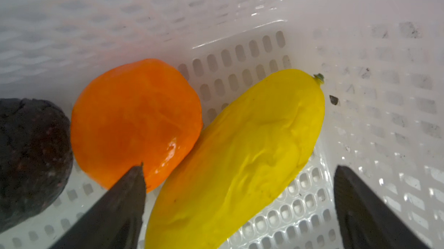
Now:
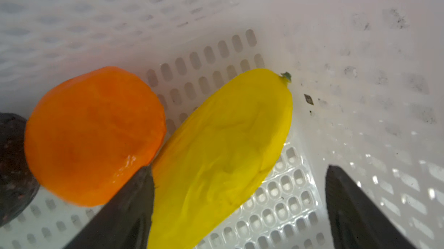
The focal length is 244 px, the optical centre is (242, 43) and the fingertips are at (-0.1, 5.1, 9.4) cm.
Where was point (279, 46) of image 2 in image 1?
[308, 48]
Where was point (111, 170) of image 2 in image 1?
[158, 160]
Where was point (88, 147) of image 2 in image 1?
[139, 137]
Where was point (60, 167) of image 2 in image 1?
[109, 155]
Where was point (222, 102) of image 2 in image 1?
[261, 99]
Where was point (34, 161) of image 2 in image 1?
[80, 149]
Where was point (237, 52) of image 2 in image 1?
[267, 52]
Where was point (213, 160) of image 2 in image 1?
[257, 153]
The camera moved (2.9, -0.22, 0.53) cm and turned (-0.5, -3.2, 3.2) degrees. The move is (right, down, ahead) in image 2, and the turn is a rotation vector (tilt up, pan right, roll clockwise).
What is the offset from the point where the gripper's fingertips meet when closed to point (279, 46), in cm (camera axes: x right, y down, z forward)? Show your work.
In image 1: (308, 48)
Lens distortion: small
With the camera's turn undone = (308, 48) rotated by (0.5, 3.2, -3.2) degrees = (323, 42)
Shift in x = 323 − 279 = 44 px
Pixels from centre = 323 − 242 = 81 px
Depth = (focal length × move right − pixels from centre × move ahead) ÷ shift = (244 × 2.9 − 81 × 0.53) ÷ 44 = (707.6 − 42.93) ÷ 44 = 664.67 ÷ 44 = 15.1 cm
Right of the camera = (x − centre x) × depth ÷ focal length = (279 − 242) × 15.1 ÷ 244 = 2.3 cm
Down from the camera = (y − centre y) × depth ÷ focal length = (46 − 43) × 15.1 ÷ 244 = 0.2 cm
From the fingertips = (right, down, depth) − fingertips = (2.3, 0.2, 15.1) − (-0.1, 5.1, 9.4) = (2.4, -4.9, 5.7) cm
Between the fingers? no
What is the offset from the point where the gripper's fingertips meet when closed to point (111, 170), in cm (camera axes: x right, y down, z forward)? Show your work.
In image 1: (158, 160)
Lens distortion: small
With the camera's turn undone = (158, 160) rotated by (0.5, 3.2, -3.2) degrees = (180, 160)
Shift in x = 180 − 111 = 69 px
Pixels from centre = 180 − 242 = -62 px
Depth = (focal length × move right − pixels from centre × move ahead) ÷ shift = (244 × 2.9 − (-62) × 0.53) ÷ 69 = (707.6 − (-32.86)) ÷ 69 = 740.46 ÷ 69 = 10.7 cm
Right of the camera ≈ -5.8 cm
Down from the camera ≈ 5.2 cm
From the fingertips = (right, down, depth) − fingertips = (-5.8, 5.2, 10.7) − (-0.1, 5.1, 9.4) = (-5.7, 0.1, 1.3) cm
Between the fingers? no
